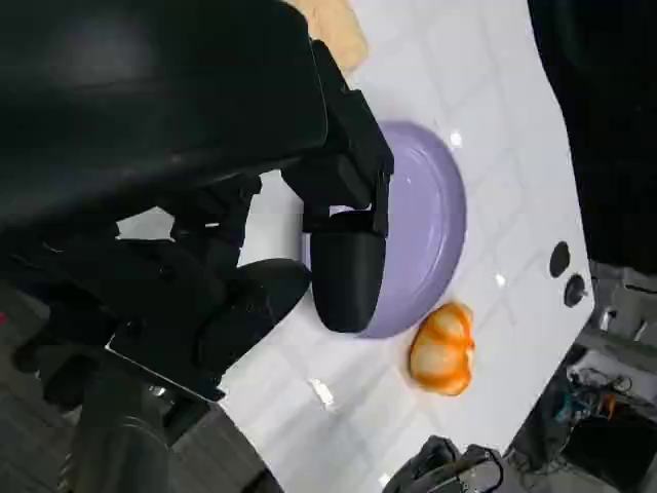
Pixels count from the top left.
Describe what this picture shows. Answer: A black robot gripper reaches over a purple plate on a white table, with an orange and cream item beside the plate.
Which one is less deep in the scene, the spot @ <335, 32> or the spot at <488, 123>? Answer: The closer one is the spot @ <335, 32>.
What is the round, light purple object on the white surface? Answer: A plate.
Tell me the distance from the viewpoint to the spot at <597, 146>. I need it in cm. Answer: Looks like 81.0 cm.
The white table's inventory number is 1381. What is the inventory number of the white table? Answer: The white table's inventory number is 1381.
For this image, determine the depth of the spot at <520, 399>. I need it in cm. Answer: 62.8 cm or so.
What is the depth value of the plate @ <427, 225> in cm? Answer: Somewhere near 41.6 cm.
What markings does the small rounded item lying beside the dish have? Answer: It has orange bands and patches over a pale cream colour.
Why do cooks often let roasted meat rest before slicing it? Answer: Resting helps the meat hold on to its juices when it is cut.
